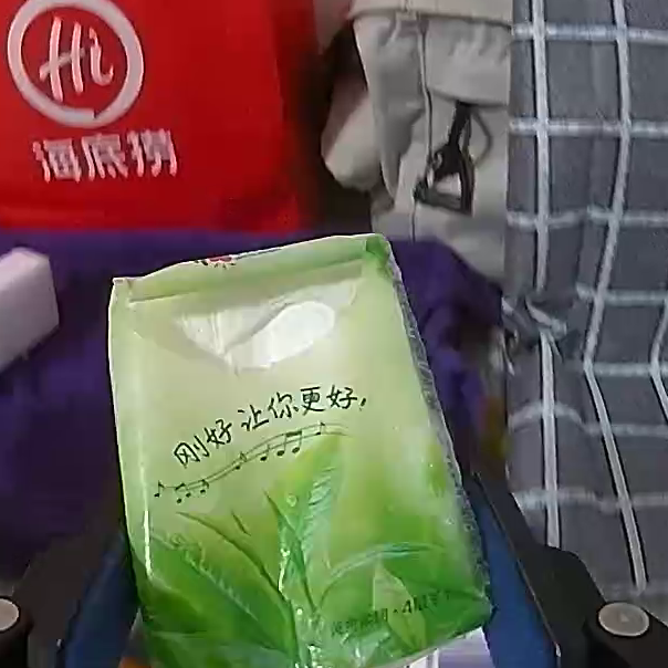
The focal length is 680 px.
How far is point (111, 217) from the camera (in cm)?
41.7
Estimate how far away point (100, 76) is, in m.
0.350
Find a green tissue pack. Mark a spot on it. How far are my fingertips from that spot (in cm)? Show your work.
Where the fingertips would meet: at (315, 499), depth ≈ 12.9 cm
Green tissue pack: at (295, 467), depth ≈ 10.1 cm
Forward = object depth − fingertip depth = 10.1 − 12.9 = -2.8 cm
Right of the fingertips ≈ -0.3 cm
Down from the fingertips ≈ -1.3 cm
Total distance = √(forward² + right² + down²) = √((-2.8)² + (-0.3)² + (-1.3)²) = 3.1 cm
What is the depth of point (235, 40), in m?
0.332
